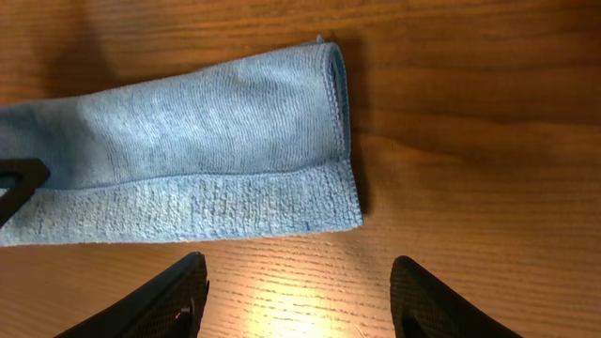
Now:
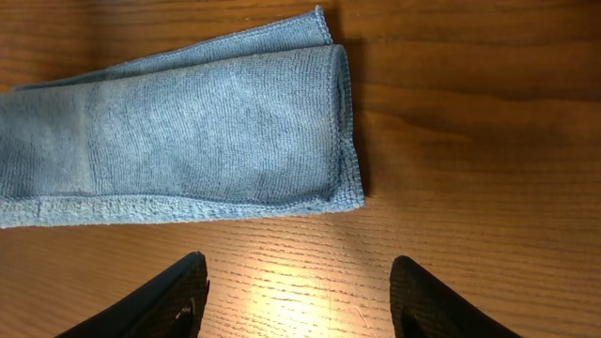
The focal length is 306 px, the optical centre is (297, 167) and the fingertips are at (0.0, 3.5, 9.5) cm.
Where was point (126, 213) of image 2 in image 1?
[129, 231]
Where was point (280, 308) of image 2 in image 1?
[281, 328]
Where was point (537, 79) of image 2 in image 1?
[524, 103]
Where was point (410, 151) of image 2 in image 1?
[406, 172]
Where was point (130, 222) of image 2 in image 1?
[133, 241]
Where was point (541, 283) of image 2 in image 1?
[537, 300]
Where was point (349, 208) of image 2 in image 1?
[348, 228]
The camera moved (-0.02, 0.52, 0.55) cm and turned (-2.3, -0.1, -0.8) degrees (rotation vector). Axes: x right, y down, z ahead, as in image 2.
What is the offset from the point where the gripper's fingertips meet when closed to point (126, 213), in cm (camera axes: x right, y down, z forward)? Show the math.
Same point in image 1: (129, 231)
Lens distortion: small
With the camera's turn undone = (129, 231) rotated by (2.3, 0.1, 0.8) degrees = (130, 216)
Disparity in x = 130 - 126 = 4 px, too small to triangulate
Estimated depth ≈ 20.0 cm
Right of the camera = (x - centre x) * depth / focal length = (126 - 297) * 20.0 / 306 = -11.2 cm
Down from the camera = (y - centre y) * depth / focal length = (213 - 167) * 20.0 / 306 = 3.0 cm
Offset = (right, down, depth) - fingertips = (-11.2, 3.0, 20.0) - (0.0, 3.5, 9.5) = (-11.2, -0.5, 10.5) cm
Between the fingers? no
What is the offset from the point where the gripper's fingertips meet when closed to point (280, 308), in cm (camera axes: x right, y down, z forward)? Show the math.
Same point in image 1: (281, 328)
Lens distortion: small
With the camera's turn undone = (281, 328) rotated by (2.3, 0.1, 0.8) degrees = (280, 312)
Disparity in y = 312 - 308 = 4 px, too small to triangulate
Estimated depth ≈ 18.2 cm
Right of the camera = (x - centre x) * depth / focal length = (280 - 297) * 18.2 / 306 = -1.0 cm
Down from the camera = (y - centre y) * depth / focal length = (308 - 167) * 18.2 / 306 = 8.4 cm
Offset = (right, down, depth) - fingertips = (-1.0, 8.4, 18.2) - (0.0, 3.5, 9.5) = (-1.0, 4.9, 8.7) cm
Between the fingers? no
